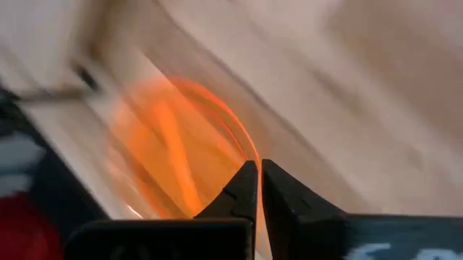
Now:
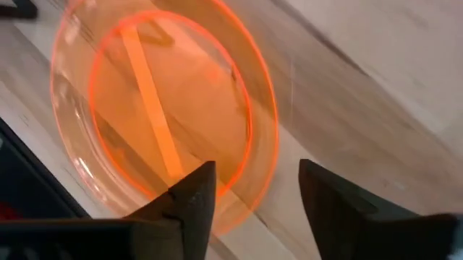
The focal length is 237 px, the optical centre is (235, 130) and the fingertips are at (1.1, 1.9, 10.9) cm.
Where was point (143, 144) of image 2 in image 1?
[171, 186]
